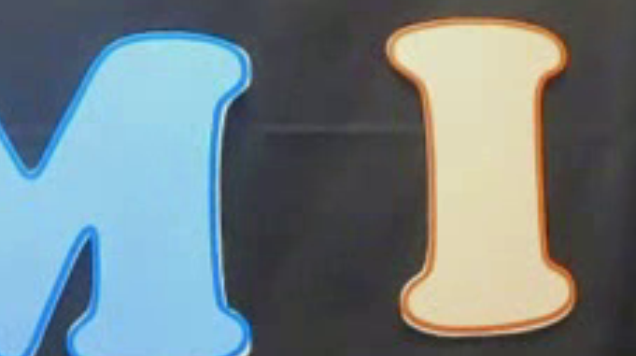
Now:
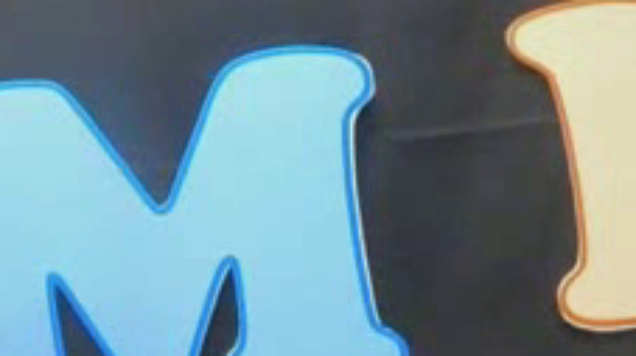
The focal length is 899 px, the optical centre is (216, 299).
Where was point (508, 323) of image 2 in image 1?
[350, 318]
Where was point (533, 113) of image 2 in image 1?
[401, 121]
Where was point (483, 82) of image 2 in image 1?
[358, 86]
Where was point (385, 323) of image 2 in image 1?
[231, 305]
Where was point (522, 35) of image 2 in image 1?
[403, 45]
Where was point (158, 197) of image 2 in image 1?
[29, 162]
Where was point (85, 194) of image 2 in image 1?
out of view
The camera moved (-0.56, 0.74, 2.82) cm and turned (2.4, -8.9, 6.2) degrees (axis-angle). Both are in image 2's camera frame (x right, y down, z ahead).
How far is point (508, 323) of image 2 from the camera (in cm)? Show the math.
Match in image 1: (350, 318)
Lens distortion: too large to triangulate
Depth ~ 66.3 cm
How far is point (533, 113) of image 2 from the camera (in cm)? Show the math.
Match in image 1: (401, 121)
Lens distortion: too large to triangulate
Depth ~ 66.3 cm
